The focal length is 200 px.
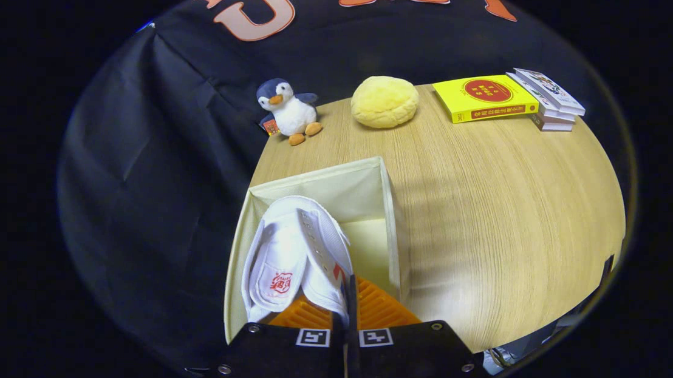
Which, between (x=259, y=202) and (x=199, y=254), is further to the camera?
(x=199, y=254)

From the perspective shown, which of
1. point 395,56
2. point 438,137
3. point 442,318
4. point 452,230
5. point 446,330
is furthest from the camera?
point 395,56

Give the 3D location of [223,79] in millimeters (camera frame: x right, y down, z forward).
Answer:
(-492, -547, 635)

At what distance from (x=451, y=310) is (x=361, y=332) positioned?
0.252 meters

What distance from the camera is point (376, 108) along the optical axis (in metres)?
0.399

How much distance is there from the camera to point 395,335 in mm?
60

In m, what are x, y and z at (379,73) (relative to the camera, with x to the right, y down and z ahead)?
(0.148, -0.473, 0.586)

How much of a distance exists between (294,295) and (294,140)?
50.7 cm

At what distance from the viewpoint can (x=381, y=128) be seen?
460mm

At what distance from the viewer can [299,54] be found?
0.555 metres

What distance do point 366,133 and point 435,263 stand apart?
0.364m

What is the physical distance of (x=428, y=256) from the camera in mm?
271

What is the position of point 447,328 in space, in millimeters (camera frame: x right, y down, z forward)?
(50, 72, 57)

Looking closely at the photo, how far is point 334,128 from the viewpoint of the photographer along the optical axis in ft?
1.733

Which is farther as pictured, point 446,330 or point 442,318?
point 442,318

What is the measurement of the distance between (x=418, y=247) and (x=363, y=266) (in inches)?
3.70

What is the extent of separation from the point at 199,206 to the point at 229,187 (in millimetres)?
202

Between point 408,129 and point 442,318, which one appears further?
point 408,129

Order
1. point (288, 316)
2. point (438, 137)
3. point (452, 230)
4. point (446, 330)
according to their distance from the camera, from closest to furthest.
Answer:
1. point (446, 330)
2. point (288, 316)
3. point (452, 230)
4. point (438, 137)

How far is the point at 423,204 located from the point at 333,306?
27.8cm

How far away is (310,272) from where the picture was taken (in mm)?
117

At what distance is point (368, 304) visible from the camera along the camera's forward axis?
100 mm

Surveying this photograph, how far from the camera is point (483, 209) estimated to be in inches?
10.63
